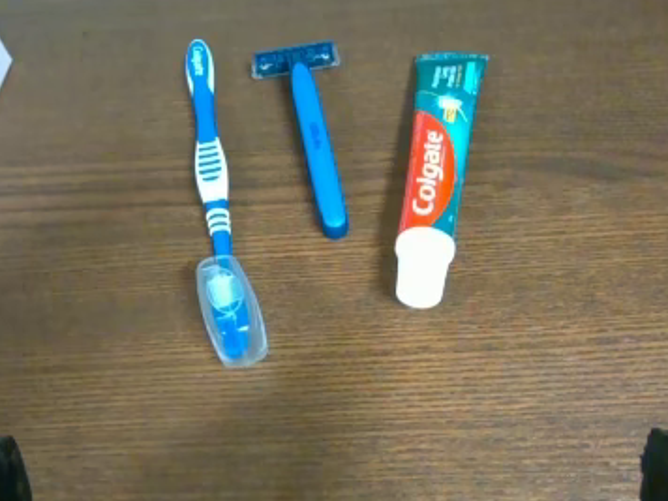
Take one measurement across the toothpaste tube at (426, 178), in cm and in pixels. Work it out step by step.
Physical span ~ 2.2 cm
Endpoints: (407, 176), (463, 182)
Span in the image = sqrt((463 - 407)**2 + (182 - 176)**2) = 56 px
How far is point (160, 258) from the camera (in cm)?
24.8
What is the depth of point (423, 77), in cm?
28.4
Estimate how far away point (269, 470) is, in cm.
19.6
